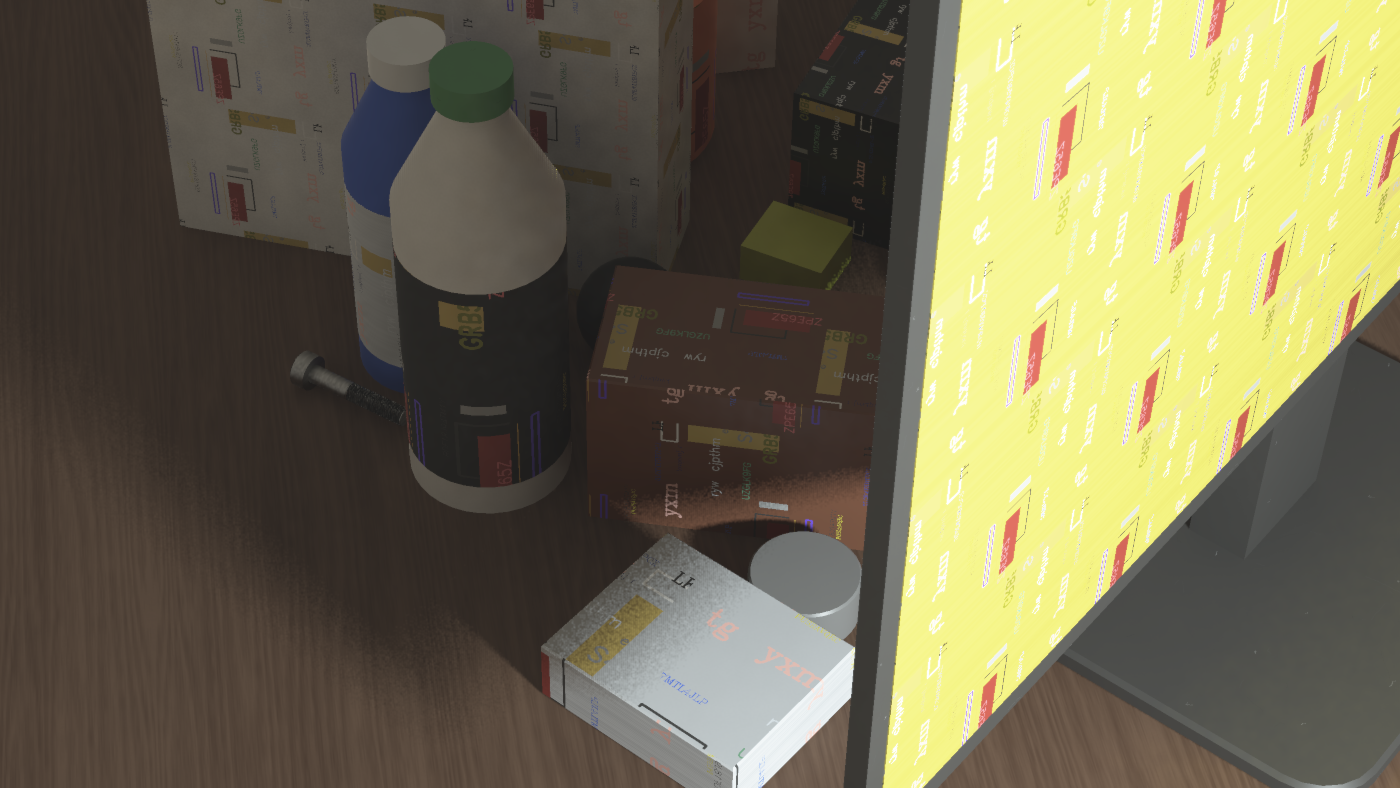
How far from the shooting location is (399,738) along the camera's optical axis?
1.054 meters

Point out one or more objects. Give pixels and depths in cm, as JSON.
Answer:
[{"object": "block", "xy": [795, 249], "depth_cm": 121.8}, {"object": "box", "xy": [733, 405], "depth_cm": 107.6}]

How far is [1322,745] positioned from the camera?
1046 millimetres

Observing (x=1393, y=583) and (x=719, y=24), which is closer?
(x=1393, y=583)

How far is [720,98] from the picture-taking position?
4.325 ft

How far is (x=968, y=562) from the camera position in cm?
83.1

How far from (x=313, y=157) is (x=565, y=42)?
0.138 meters

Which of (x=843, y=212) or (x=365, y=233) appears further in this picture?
(x=843, y=212)

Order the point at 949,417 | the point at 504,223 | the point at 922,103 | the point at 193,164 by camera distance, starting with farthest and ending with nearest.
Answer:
the point at 193,164
the point at 504,223
the point at 949,417
the point at 922,103

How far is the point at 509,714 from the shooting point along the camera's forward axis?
3.486 ft

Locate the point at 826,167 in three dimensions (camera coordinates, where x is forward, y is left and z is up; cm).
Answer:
(123.0, -5.4, 9.7)

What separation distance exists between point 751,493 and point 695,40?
8.93 inches

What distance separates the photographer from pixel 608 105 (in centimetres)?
114.3

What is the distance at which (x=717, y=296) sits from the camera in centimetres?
111.2

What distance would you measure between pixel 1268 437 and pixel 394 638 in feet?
1.104

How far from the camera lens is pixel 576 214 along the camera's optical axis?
1189 mm

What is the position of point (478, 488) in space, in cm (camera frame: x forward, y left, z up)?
(112.3, 8.7, -3.7)

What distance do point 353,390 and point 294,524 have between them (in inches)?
2.66
